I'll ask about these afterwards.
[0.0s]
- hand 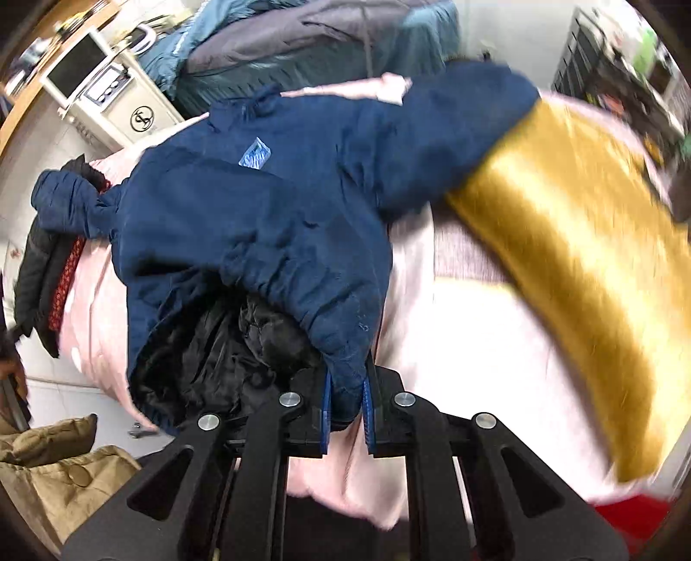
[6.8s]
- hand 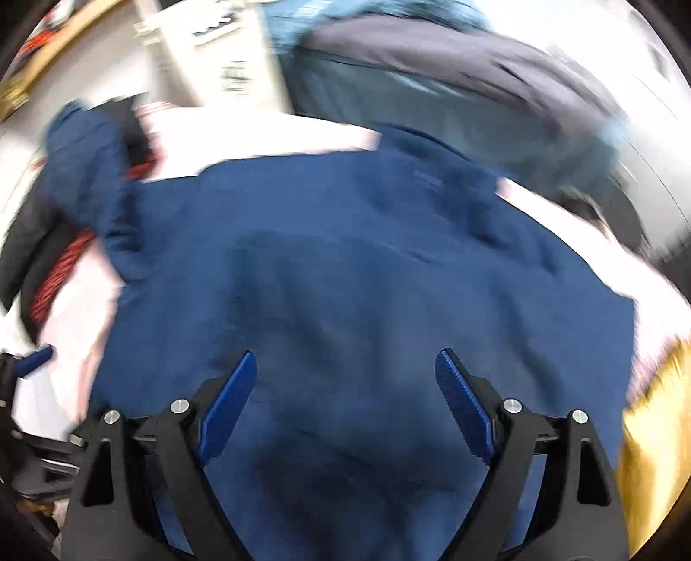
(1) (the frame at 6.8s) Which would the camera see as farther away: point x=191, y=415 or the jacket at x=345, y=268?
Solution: jacket at x=345, y=268
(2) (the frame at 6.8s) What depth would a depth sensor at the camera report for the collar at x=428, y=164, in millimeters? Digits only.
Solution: 267
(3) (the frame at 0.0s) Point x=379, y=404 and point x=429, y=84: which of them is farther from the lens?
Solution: point x=429, y=84
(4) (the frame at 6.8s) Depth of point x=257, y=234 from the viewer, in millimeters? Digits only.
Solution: 249
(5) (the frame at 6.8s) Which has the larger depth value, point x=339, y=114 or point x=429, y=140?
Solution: point x=339, y=114
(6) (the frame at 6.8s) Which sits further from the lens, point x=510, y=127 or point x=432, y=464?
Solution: point x=510, y=127
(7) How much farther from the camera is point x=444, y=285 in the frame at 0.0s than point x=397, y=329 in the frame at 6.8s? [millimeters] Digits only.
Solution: 68
